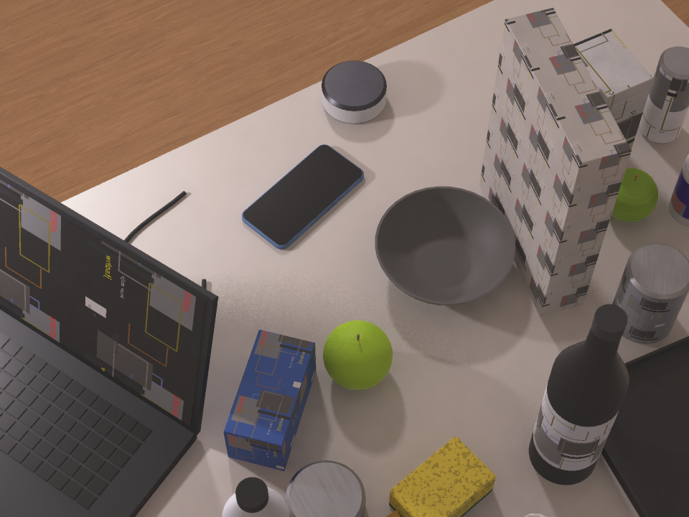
Let me know whether the sponge at 443,484 is farther from the camera than 300 centimetres. (Y/N)
Answer: N
Identify whichever of pixel 155,210 and the bottle at 581,402 lies farther from the camera.
Answer: pixel 155,210
Is the box at 270,400 in excess of 260 centimetres from the lens? (Y/N)
Answer: N
What is the depth value of the phone at 302,197? Measure in cm.
Answer: approx. 159 centimetres
